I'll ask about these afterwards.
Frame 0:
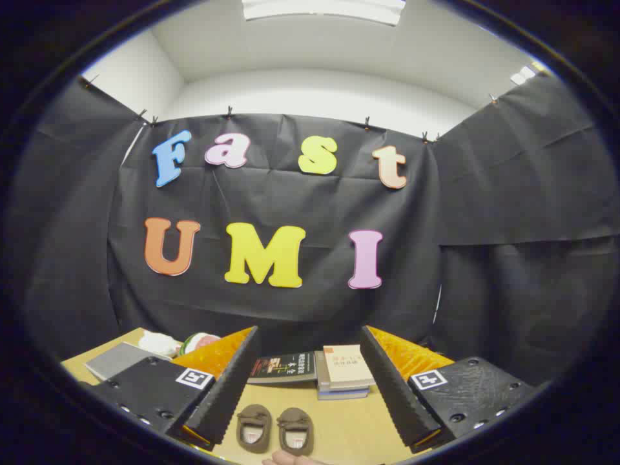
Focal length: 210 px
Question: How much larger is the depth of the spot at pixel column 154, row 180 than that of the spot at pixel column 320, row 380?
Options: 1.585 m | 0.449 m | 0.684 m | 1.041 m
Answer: 0.449 m

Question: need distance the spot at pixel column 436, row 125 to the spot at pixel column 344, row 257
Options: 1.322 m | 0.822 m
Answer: 1.322 m

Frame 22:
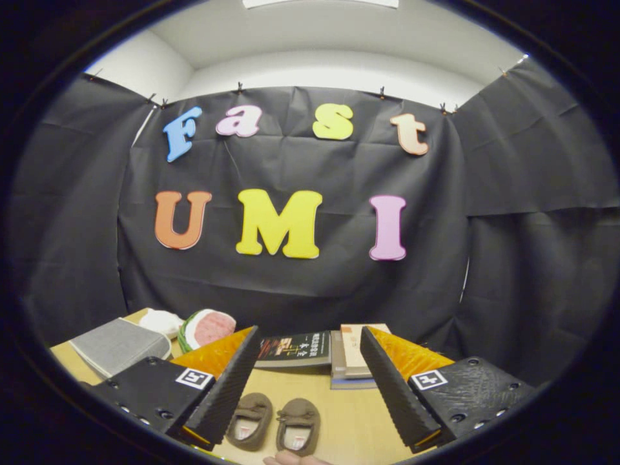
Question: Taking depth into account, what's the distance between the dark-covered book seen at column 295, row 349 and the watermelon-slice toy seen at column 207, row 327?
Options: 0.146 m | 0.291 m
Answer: 0.291 m

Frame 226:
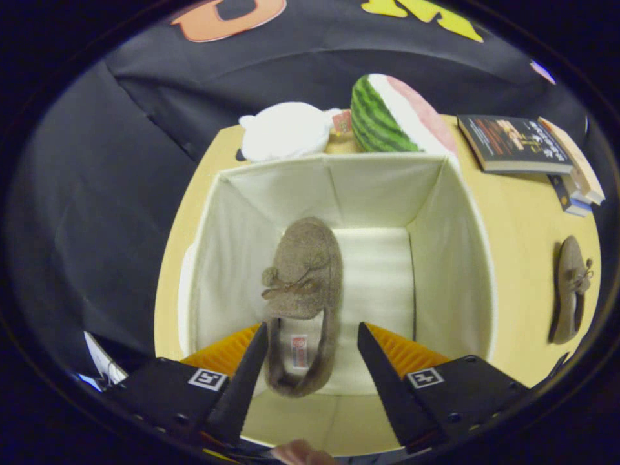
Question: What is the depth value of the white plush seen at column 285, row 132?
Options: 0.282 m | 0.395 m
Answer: 0.282 m

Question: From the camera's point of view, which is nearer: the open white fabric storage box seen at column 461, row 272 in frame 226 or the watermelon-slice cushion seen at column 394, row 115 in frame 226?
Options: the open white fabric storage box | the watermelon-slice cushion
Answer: the open white fabric storage box

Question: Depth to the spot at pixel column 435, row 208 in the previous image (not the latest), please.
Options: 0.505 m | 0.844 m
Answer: 0.844 m

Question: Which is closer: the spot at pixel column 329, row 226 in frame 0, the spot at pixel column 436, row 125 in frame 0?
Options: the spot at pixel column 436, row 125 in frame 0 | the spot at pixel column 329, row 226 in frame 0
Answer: the spot at pixel column 329, row 226 in frame 0

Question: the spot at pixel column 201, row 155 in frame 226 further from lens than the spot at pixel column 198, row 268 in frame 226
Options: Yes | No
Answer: Yes

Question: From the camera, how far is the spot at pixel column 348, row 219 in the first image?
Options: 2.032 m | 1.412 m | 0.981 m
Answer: 0.981 m

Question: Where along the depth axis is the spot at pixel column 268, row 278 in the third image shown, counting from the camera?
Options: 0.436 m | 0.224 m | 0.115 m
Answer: 0.224 m

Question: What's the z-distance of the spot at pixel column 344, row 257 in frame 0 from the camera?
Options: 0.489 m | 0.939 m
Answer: 0.939 m

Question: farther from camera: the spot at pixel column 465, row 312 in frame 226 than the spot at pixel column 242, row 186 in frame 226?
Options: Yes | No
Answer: No

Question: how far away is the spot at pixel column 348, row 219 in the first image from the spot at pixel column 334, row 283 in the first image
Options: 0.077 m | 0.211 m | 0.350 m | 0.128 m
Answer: 0.350 m

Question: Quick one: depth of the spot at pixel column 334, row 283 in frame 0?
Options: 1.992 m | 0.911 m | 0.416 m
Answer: 0.911 m

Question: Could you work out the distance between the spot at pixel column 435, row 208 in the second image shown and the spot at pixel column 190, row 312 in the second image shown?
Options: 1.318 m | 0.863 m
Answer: 1.318 m

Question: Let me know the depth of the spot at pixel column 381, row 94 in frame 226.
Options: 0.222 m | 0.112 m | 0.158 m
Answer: 0.222 m

